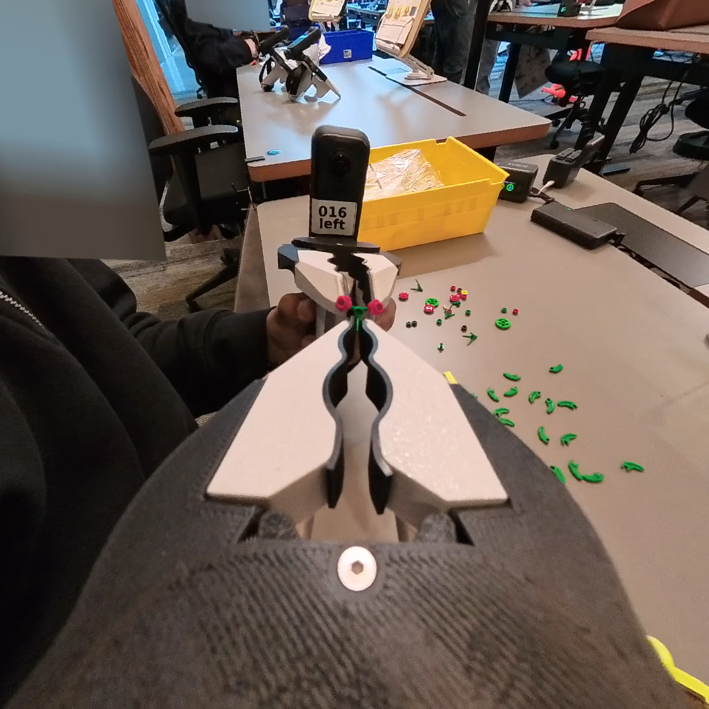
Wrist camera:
How much distance separates the camera from the buds at column 376, row 307, in meters? Number only. Answer: 0.154
which one is more distant the yellow bin at column 426, row 200 or the grey table at column 594, row 339 Answer: yellow bin
Which is further into the scene, the surface at column 517, row 370 or the surface at column 210, row 78? Answer: surface at column 210, row 78
Does the surface at column 672, row 485 lie farther from the camera than the surface at column 297, row 368? Yes or no? Answer: Yes.
For the log: distance between the grey table at column 594, row 339 and the buds at column 376, row 307, in meters? Number only. Answer: 0.386
the camera and the surface at column 187, row 574 less than 0.028 m apart? Yes or no? Answer: No.
Of the surface at column 546, row 102 and the surface at column 680, row 558, which lies nearer to the camera? Answer: surface at column 680, row 558
